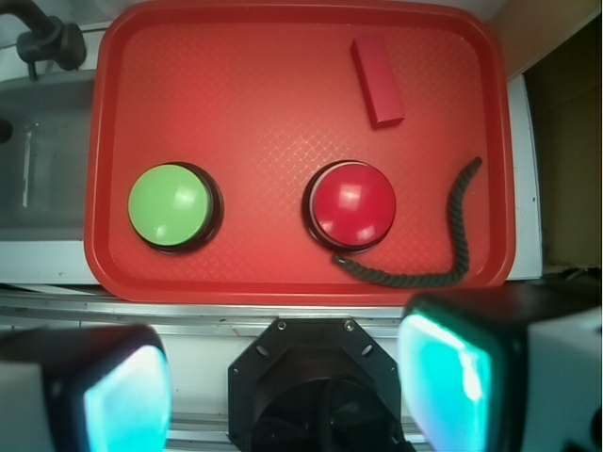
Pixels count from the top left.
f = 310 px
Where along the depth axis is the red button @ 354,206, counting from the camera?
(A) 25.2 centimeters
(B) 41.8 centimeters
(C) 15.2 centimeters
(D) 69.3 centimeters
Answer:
A
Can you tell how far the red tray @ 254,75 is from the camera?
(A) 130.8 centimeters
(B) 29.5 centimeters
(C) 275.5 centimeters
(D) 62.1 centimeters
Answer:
B
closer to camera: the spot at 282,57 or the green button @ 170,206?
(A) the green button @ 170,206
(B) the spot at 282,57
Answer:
A
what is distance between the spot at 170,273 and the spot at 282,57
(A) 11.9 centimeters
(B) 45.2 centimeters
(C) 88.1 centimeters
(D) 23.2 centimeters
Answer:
D
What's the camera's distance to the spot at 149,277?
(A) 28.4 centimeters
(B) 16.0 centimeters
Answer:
A
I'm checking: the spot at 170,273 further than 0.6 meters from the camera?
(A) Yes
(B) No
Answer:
B
